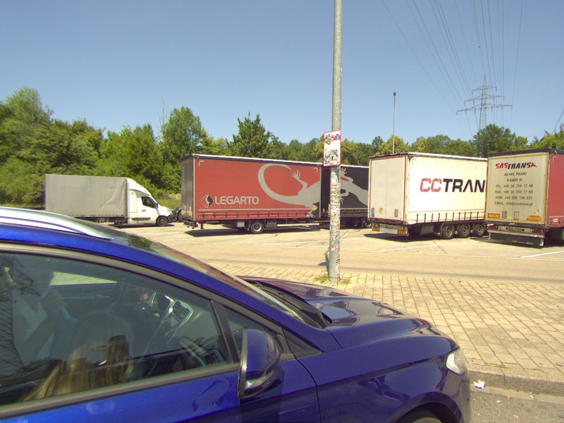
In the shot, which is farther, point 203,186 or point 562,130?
point 562,130

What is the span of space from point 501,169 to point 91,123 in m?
50.8

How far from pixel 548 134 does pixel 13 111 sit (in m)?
59.2

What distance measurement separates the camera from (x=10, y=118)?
40275mm

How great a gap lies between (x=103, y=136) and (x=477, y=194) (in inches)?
1794

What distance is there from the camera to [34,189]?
28.8 m

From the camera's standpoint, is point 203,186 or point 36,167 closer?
point 203,186

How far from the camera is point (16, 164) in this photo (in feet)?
119

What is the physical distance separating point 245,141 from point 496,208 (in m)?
32.4

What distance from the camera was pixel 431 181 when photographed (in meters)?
16.6

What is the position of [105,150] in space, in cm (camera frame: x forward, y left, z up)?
(4387, 2202, 729)

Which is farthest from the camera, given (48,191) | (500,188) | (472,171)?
(48,191)

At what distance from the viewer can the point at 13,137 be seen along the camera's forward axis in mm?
43454

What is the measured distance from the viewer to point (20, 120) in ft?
136

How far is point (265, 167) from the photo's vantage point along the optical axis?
19.3 metres

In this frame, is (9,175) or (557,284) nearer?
(557,284)

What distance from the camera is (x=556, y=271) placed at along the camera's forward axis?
331 inches

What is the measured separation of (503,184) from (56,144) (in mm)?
39212

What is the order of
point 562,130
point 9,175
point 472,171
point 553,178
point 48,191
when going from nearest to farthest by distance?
point 553,178 < point 472,171 < point 48,191 < point 9,175 < point 562,130

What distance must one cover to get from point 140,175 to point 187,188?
17.9 m

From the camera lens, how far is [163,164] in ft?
128

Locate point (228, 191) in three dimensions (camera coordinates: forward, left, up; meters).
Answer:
(18.29, 2.82, 1.01)

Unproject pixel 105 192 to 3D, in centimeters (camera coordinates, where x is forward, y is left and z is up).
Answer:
(2187, 1099, 114)
